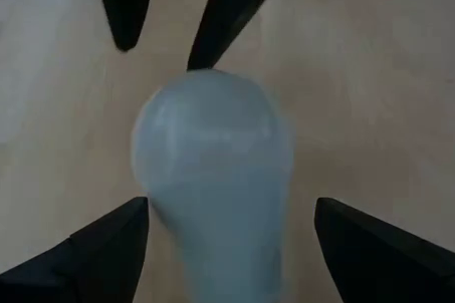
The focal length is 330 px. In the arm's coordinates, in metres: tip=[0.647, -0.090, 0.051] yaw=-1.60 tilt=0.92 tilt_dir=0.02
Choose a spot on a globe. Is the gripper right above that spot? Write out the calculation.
Globe: at (210, 175)
Going straight down, the gripper lands at: (232, 212)
Gap right in the picture: about -0.007 m
Gap up in the picture: about 0.009 m
Picture right, in the arm's axes = (cos(yaw), sin(yaw)) = (cos(-1.60), sin(-1.60)) = (-0.029, -1.000)
Picture up, in the arm's axes = (-sin(yaw), cos(yaw)) = (1.000, -0.029)
Move = gap right * picture right + gap up * picture up = -0.007 * (-0.029, -1.000) + 0.009 * (1.000, -0.029) = (0.009, 0.007) m
Target = tip + move = (0.647, -0.090) + (0.009, 0.007) = (0.656, -0.083) m
Length of the move = sqrt(0.009^2 + 0.007^2) = 0.011 m
Lined up (within 0.02 m)? 0.011 < 0.02, so yes
